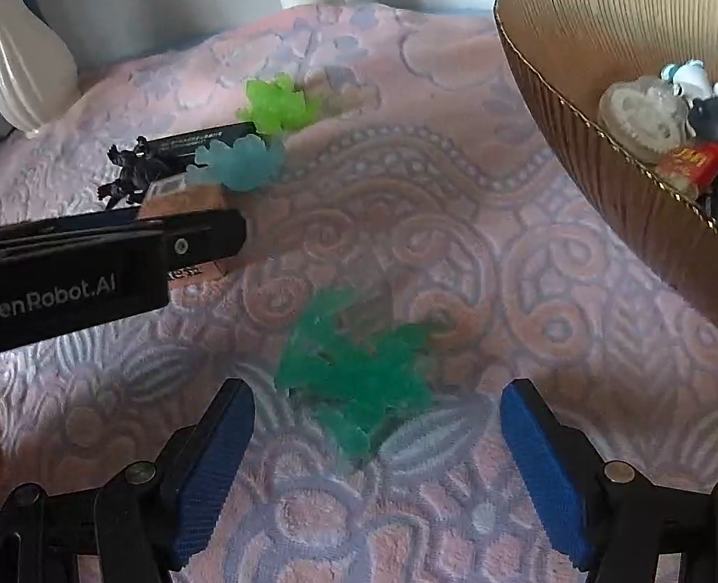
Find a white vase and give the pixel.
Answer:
(19,59)

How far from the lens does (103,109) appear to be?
282mm

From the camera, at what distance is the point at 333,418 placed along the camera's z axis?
4.95 inches

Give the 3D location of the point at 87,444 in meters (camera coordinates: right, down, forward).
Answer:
(-0.105, 0.061, 0.135)

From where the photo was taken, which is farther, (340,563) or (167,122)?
(167,122)

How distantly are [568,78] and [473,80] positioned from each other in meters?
0.058

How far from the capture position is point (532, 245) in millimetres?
147

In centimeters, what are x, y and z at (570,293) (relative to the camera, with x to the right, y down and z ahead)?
(7.2, 0.1, 13.3)

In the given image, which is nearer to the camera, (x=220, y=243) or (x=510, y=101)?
(x=220, y=243)

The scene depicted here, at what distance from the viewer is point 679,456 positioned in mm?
96

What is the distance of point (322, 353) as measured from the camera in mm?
139

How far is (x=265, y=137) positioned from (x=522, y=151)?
0.125m

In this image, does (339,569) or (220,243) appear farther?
(220,243)

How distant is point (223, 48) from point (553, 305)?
287mm

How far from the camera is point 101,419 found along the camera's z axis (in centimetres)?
13.9

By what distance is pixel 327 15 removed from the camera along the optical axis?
0.854 feet

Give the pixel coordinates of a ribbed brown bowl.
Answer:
(576,94)

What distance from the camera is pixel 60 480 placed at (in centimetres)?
12.8

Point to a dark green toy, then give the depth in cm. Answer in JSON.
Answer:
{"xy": [354, 365], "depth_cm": 13.4}
